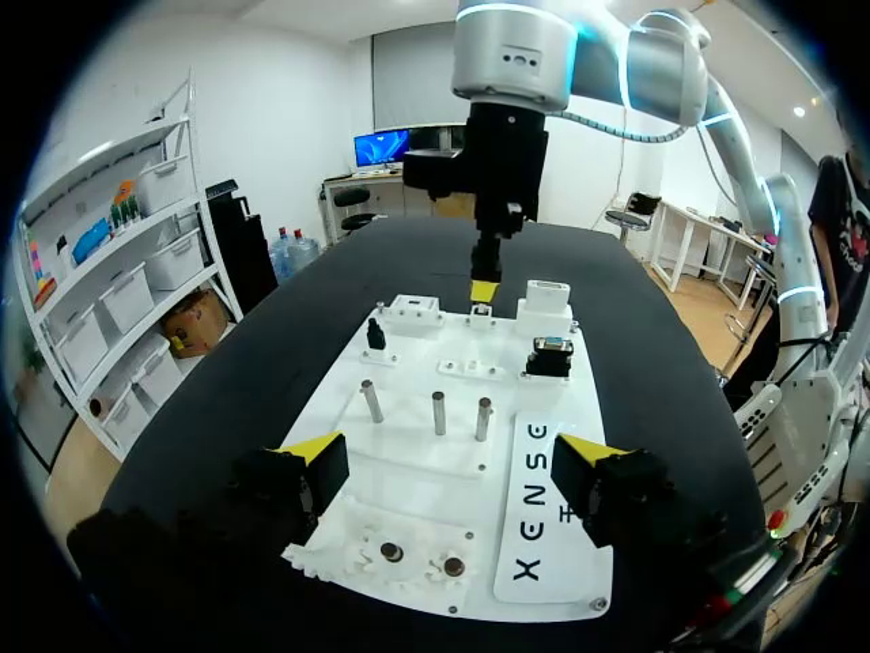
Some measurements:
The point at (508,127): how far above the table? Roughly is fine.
roughly 21 cm
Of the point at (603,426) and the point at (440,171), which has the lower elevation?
the point at (603,426)
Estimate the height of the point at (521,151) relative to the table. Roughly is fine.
roughly 19 cm
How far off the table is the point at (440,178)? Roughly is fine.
roughly 17 cm
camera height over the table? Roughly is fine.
roughly 19 cm
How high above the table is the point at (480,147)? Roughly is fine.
roughly 19 cm
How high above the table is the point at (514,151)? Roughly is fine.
roughly 19 cm
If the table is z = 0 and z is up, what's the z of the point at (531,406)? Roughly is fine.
roughly 0 cm
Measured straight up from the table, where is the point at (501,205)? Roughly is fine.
roughly 15 cm
